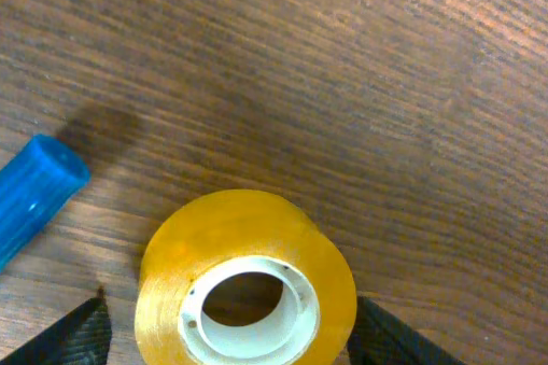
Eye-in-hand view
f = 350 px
Operator: Is the tape roll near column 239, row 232 positioned less than 2 cm from the arm's fingertips? Yes or no?
Robot: no
